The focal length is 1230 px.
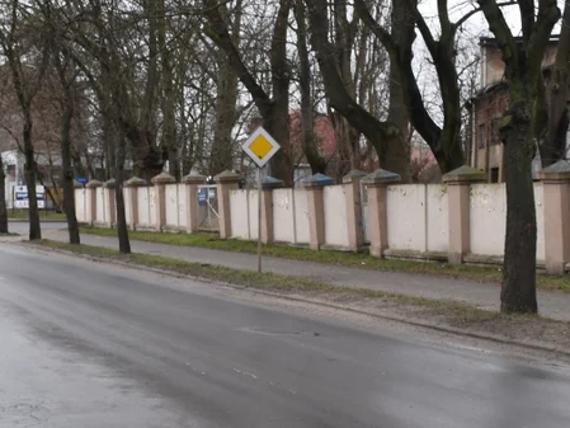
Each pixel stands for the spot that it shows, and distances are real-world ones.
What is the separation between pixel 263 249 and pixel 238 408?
2376 centimetres

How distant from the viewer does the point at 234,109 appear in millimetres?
50775

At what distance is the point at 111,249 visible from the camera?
36400 millimetres

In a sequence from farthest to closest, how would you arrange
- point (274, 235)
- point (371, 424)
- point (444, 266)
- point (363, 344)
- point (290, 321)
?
point (274, 235), point (444, 266), point (290, 321), point (363, 344), point (371, 424)

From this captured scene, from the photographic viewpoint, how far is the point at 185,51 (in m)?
39.0

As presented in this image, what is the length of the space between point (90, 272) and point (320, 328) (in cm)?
1240

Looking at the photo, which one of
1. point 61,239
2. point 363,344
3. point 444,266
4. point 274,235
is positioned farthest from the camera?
point 61,239

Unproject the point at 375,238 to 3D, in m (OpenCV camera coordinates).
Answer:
(2.15, 0.58, 29.32)

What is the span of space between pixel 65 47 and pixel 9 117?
4509 cm

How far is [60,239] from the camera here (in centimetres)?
4379

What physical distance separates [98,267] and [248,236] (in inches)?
366

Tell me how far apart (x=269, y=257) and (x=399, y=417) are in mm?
21593

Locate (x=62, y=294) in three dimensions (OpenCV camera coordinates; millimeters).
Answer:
(-3858, 1395, 21492)

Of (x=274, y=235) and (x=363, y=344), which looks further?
(x=274, y=235)

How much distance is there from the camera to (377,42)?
46021 millimetres

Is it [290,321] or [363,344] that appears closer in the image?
[363,344]

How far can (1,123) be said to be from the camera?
67583 mm

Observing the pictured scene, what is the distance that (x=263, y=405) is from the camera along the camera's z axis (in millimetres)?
10235

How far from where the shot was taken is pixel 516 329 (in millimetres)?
15345

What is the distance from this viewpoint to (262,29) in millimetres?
37637

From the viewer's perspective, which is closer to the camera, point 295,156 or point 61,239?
point 61,239

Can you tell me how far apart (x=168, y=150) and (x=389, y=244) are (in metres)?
19.7

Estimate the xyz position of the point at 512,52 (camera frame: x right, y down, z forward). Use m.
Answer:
(3.03, -2.14, 16.58)
